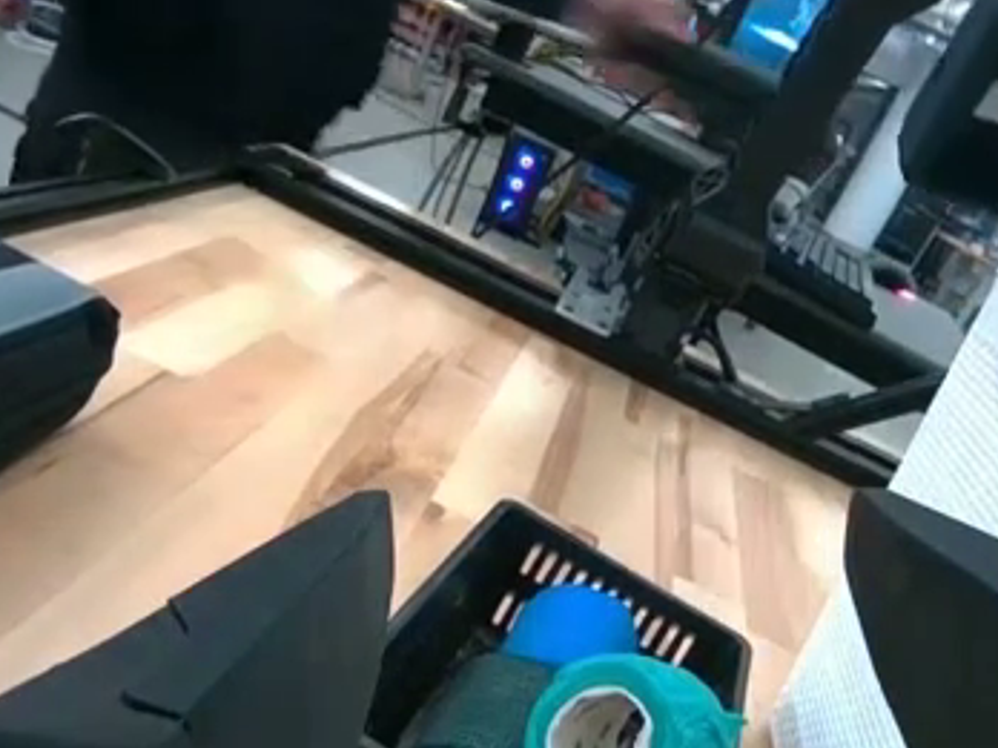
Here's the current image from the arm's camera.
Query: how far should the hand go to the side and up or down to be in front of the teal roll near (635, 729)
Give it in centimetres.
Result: right: 1.5, down: 13.1
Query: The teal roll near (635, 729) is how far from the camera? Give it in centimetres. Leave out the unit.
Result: 26.1
